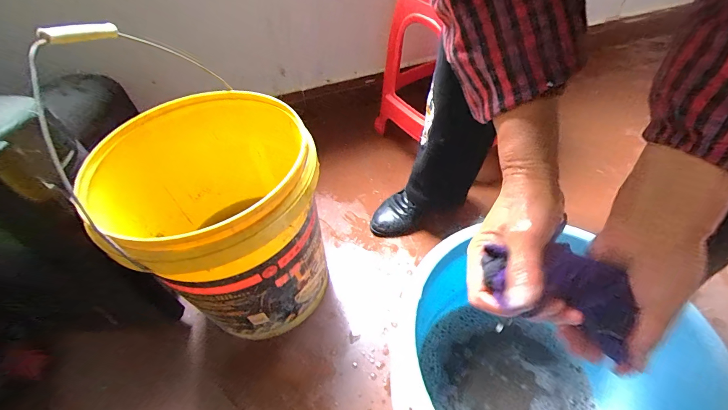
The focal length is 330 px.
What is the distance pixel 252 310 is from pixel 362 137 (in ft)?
2.112

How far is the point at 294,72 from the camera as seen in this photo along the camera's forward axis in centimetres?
97.4

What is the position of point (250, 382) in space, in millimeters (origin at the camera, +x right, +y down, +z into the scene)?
(-207, 323, 604)

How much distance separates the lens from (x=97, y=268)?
0.699m

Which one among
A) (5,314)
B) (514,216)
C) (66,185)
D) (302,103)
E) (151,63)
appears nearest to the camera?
(514,216)

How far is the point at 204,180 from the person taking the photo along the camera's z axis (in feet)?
2.119

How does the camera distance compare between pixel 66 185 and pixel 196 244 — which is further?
pixel 66 185

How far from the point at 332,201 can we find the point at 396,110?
37.2 centimetres

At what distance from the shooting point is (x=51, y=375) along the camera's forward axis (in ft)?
2.145

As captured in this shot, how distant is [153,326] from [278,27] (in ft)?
2.654

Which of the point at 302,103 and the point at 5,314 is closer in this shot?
the point at 5,314

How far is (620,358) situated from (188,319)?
71.0 centimetres

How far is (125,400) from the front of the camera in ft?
2.340

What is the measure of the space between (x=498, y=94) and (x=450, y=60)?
6.1 centimetres

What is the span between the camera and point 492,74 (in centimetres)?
29.2

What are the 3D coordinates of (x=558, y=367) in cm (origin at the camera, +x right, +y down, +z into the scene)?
(30.0, 25.0, 51.2)

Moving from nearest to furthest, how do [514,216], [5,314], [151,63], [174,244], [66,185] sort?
[514,216]
[174,244]
[66,185]
[5,314]
[151,63]

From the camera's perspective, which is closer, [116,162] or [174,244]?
[174,244]

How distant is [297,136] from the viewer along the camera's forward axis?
68.0 centimetres

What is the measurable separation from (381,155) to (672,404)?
0.790 m

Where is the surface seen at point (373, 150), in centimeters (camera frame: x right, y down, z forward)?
(2.7, -16.4, 100.3)

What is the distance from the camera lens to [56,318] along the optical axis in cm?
67.1

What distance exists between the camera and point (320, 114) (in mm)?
1048
